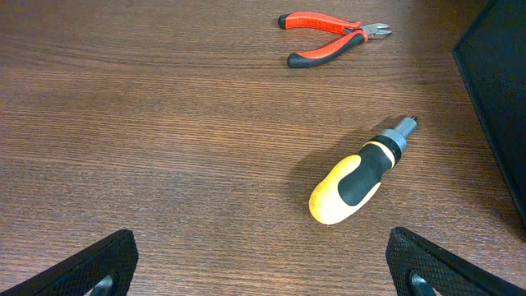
Should the photographer's focus distance for the pliers at (358, 33) be set nearer or farther compared with that for the screwdriver at (349, 185)?
a. nearer
b. farther
Answer: b
Ranked by vertical place in the image, with rank 1 nearest the top edge, which of the screwdriver at (349, 185) or the pliers at (358, 33) has the lower-numbered rank?
a. the screwdriver
b. the pliers
Answer: b
If I push the screwdriver at (349, 185) from its left side, will it move toward the centre or away from the centre of the photo?
a. away from the centre
b. toward the centre
Answer: a
